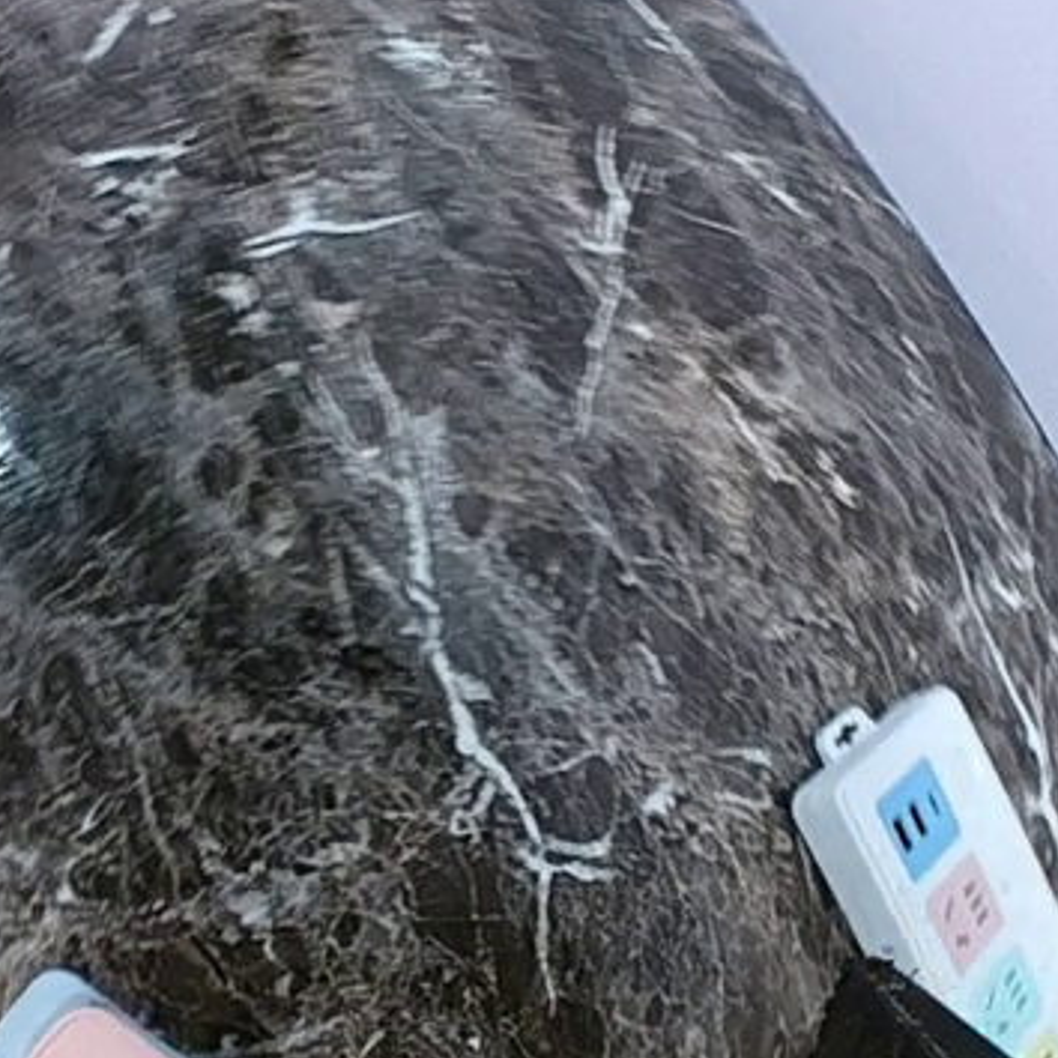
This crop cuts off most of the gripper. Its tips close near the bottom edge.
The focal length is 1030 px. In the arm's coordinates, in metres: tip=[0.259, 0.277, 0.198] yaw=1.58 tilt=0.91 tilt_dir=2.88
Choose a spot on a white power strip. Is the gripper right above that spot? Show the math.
White power strip: at (910, 823)
Where the gripper would land: (169, 970)
Gap right in the picture ≈ 0.241 m
Gap up in the picture ≈ 0.038 m
Picture right, in the arm's axes = (cos(yaw), sin(yaw)) = (cos(1.58), sin(1.58)) = (-0.009, 1.000)
Picture up, in the arm's axes = (-sin(yaw), cos(yaw)) = (-1.000, -0.009)
Move = gap right × picture right + gap up × picture up = 0.241 × (-0.009, 1.000) + 0.038 × (-1.000, -0.009) = (-0.040, 0.241) m
Target = tip + move = (0.259, 0.277) + (-0.040, 0.241) = (0.219, 0.518) m
Distance to move = √((-0.040)² + 0.241²) = 0.244 m
Lined up (within 0.02 m)? 0.244 ≥ 0.02, so no
